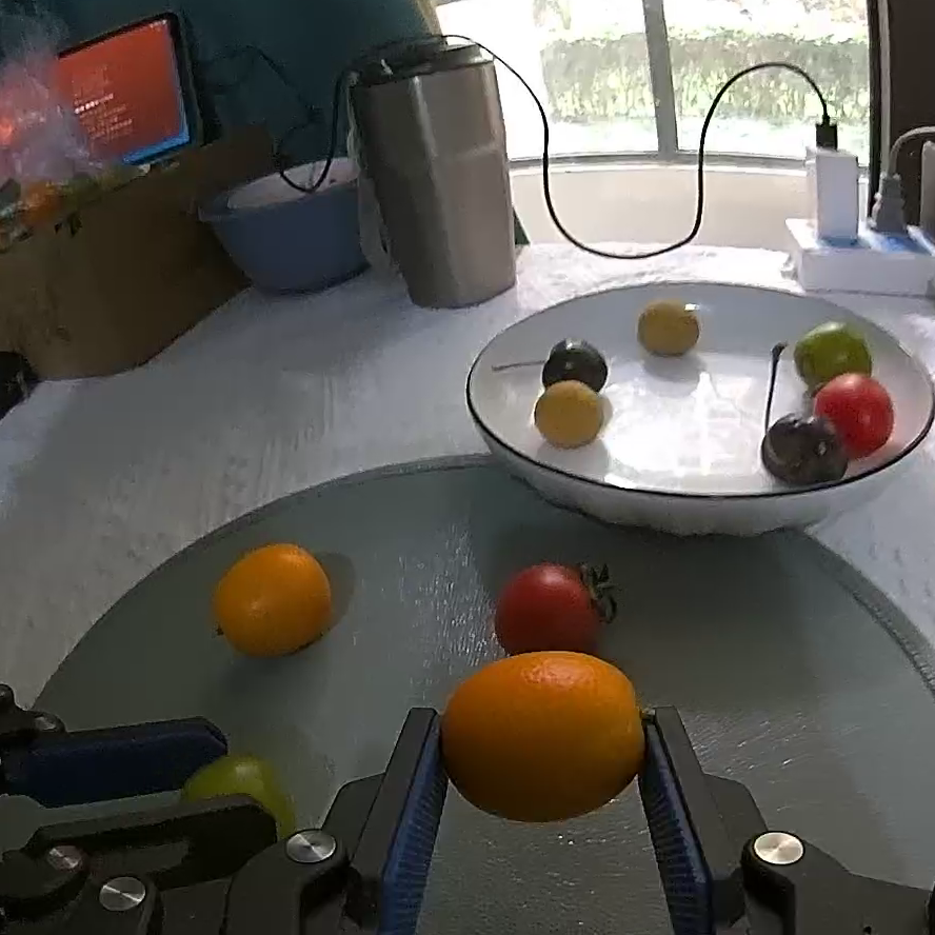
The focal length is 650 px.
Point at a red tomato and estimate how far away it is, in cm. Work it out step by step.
Location: (546, 605)
Edges: (494, 611), (596, 606)
Size in the image = sqrt((596 - 494)**2 + (611 - 606)**2) = 102 px
True size ~ 2.7 cm
Depth = focal length * true size / size in the image = 650 * 2.7 / 102 = 17.2 cm
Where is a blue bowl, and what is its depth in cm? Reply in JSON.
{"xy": [280, 231], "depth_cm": 38.9}
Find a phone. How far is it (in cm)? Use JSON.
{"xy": [72, 125], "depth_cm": 32.7}
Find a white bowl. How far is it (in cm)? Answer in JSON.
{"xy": [694, 424], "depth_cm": 24.5}
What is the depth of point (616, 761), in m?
0.105
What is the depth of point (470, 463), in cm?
25.3
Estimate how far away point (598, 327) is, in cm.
29.2
